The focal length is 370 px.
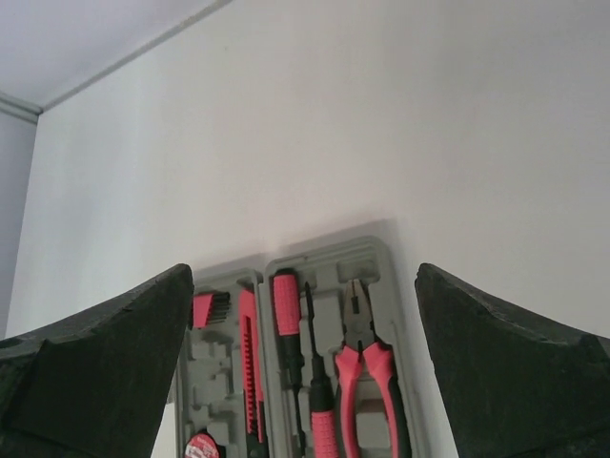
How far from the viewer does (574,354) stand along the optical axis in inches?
2.53

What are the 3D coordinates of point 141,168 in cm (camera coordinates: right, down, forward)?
(-23.7, -8.6, 52.8)

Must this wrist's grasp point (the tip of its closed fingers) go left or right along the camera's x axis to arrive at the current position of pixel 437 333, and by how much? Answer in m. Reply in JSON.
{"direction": "right", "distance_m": 0.046}

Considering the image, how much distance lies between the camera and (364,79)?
0.363 meters

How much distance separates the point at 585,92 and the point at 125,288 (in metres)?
0.532

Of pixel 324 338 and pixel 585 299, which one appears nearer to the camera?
pixel 585 299

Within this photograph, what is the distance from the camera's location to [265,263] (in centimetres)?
38.4

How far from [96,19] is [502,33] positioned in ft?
1.814

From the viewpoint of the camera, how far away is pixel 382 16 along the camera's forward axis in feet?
1.201

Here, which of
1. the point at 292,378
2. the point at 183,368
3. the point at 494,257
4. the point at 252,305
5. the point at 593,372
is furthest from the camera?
the point at 183,368

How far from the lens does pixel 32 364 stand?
2.42 inches

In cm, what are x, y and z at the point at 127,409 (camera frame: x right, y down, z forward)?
(-4.6, 4.6, 9.4)

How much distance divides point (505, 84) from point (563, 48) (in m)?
0.044

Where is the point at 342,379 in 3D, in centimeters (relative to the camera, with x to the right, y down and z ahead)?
(2.7, 11.8, 29.0)

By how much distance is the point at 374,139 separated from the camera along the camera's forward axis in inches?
13.60

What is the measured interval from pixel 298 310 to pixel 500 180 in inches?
7.76

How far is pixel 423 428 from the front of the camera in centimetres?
26.8

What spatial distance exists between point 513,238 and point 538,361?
22.7cm

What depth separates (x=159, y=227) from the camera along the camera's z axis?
483mm

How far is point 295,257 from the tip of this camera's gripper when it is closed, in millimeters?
190

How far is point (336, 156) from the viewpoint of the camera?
36.3 centimetres

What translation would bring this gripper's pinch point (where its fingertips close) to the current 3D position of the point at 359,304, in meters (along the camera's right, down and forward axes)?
(0.044, 0.045, 0.152)

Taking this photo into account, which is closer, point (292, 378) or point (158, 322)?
point (158, 322)

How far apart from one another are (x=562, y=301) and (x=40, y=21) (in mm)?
736

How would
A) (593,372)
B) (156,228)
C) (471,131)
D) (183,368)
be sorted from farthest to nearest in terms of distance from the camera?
(156,228) → (183,368) → (471,131) → (593,372)

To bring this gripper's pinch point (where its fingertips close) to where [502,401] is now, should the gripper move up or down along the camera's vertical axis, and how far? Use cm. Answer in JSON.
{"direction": "down", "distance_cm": 2.3}

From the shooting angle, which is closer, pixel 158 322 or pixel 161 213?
pixel 158 322
